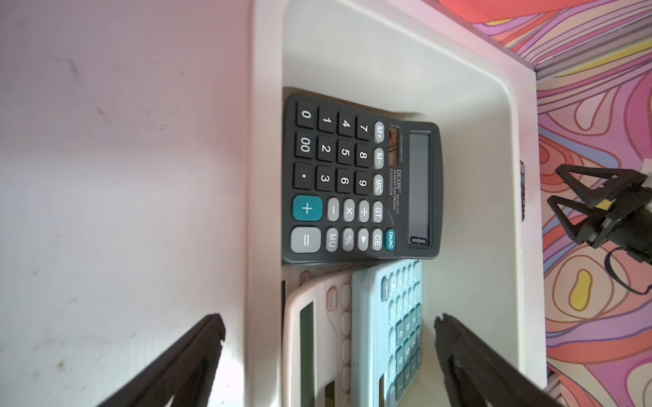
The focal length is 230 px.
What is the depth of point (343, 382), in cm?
19.0
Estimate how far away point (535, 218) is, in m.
0.533
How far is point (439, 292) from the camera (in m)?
0.236
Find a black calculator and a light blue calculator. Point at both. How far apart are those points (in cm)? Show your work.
Black calculator: pixel (363, 178), depth ~ 18.5 cm
Light blue calculator: pixel (388, 286), depth ~ 18.4 cm
Gap in the image plane ~ 8.3 cm
Depth gap = 18.5 - 18.4 = 0.1 cm
Distance = sqrt(gap in the image plane**2 + depth gap**2) = sqrt(8.3**2 + 0.1**2) = 8.3 cm
